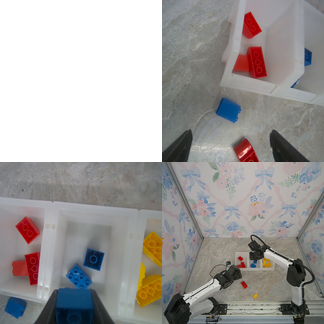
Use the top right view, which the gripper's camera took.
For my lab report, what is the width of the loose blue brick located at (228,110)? Around 4.0 cm
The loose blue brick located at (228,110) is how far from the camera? Around 16.7 cm
